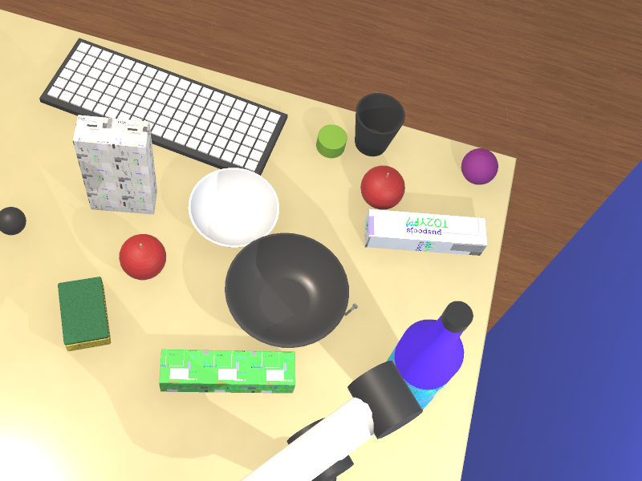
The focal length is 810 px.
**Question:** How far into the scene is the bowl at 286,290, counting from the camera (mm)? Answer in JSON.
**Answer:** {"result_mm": 1162}

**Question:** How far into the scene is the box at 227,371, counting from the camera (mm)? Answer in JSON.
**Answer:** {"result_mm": 1061}

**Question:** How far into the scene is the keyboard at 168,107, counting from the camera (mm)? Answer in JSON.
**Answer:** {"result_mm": 1260}

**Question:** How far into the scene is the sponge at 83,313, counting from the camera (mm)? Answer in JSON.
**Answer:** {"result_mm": 1082}

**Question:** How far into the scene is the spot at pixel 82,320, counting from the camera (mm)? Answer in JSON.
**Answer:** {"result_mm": 1077}

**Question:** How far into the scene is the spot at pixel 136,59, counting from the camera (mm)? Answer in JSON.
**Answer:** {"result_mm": 1296}

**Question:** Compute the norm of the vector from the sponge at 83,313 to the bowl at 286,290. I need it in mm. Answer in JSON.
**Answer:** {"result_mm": 279}

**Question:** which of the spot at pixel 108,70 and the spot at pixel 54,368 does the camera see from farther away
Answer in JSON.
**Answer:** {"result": "spot at pixel 108,70"}

